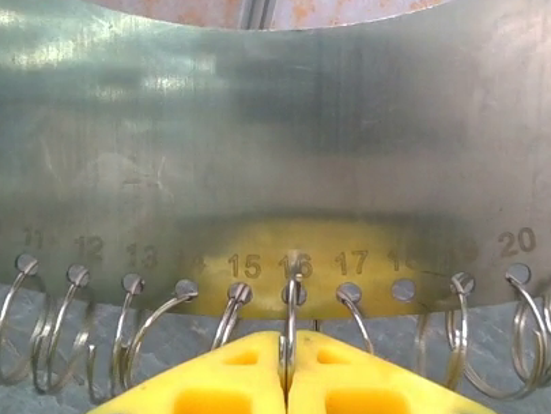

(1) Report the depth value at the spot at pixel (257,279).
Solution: Around 3.9 inches.
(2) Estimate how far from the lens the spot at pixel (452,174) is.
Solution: Around 3.6 inches.
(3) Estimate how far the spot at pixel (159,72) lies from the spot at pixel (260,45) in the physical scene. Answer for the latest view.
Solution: Around 0.7 inches.
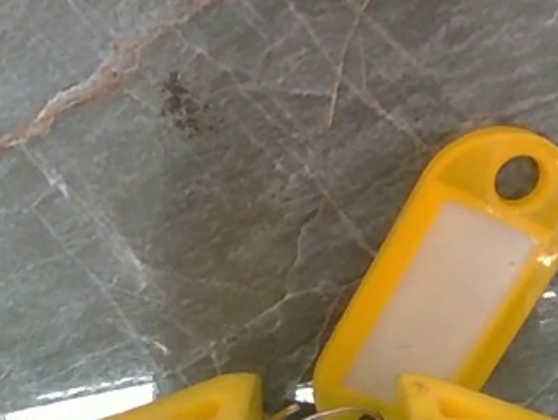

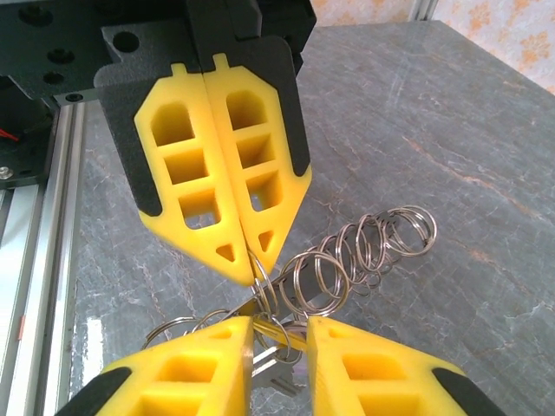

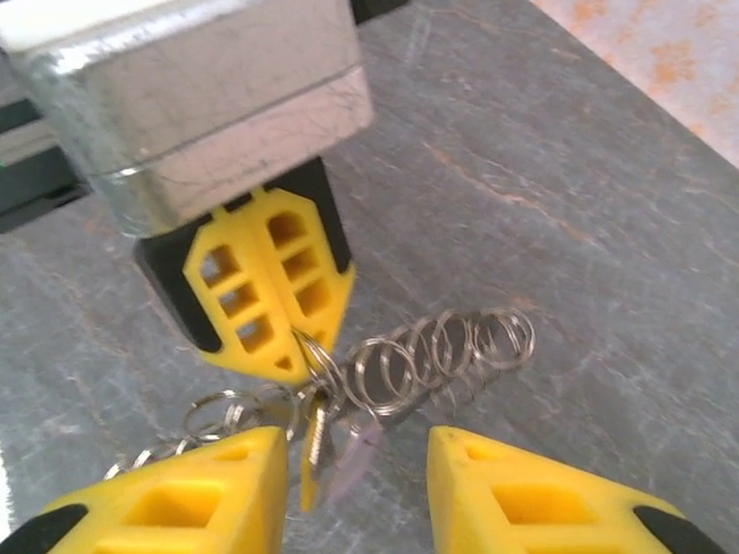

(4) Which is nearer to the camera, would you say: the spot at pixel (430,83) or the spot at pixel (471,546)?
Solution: The spot at pixel (471,546).
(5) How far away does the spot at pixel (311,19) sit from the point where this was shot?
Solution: Around 2.7 inches.
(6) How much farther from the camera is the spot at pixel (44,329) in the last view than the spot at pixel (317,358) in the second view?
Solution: 9.0 inches.
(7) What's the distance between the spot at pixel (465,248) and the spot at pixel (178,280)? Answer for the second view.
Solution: Around 1.5 inches.
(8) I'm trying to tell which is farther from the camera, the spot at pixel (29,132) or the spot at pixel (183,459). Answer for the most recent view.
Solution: The spot at pixel (29,132).
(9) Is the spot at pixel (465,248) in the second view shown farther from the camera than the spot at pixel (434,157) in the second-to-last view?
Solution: No.
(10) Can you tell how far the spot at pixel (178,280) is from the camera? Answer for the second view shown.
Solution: Around 3.8 inches.
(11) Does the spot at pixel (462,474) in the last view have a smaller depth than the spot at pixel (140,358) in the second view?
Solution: Yes.
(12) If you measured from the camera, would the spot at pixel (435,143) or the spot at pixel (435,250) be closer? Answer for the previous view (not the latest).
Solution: The spot at pixel (435,250).
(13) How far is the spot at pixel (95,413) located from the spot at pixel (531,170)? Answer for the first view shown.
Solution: Around 3.1 inches.
